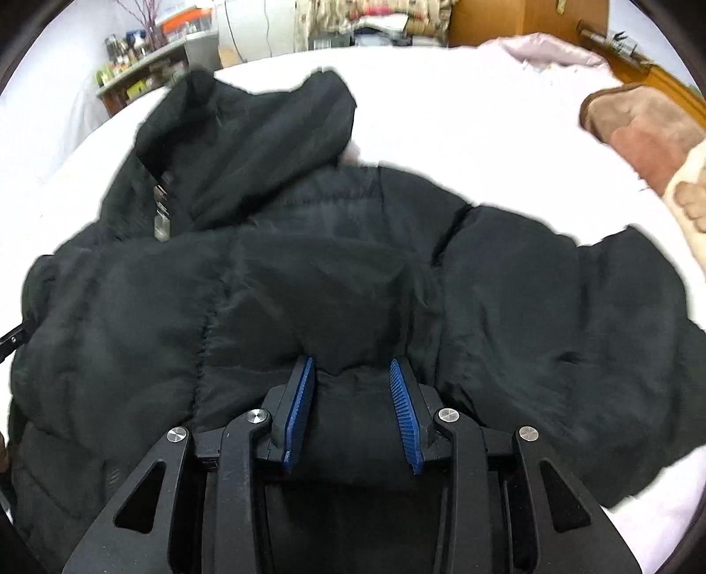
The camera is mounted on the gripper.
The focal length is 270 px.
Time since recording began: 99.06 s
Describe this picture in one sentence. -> A black jacket lies on a white surface that looks like a bed, with a two-jawed gripper with blue pads in front of it and assorted household items in the background.
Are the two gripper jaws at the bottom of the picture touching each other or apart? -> The two jaws are apart, with a gap between them.
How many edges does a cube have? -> A cube has 12 edges.
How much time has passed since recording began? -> 99.06 seconds have passed since recording began.
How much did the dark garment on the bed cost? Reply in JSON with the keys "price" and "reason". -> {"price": null, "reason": "The photo does not show what the garment cost."}
Determine whether the black jacket located at column 309, row 274 or the spot at column 373, row 458 is closer to the camera. -> the spot at column 373, row 458
Which is nearer to the camera, would you say: the spot at column 404, row 132 or the spot at column 519, row 380? -> the spot at column 519, row 380
I'd like the distance from the camera to the spot at column 221, row 265. Report lengths in mm. A rough figure will do. -> 115 mm
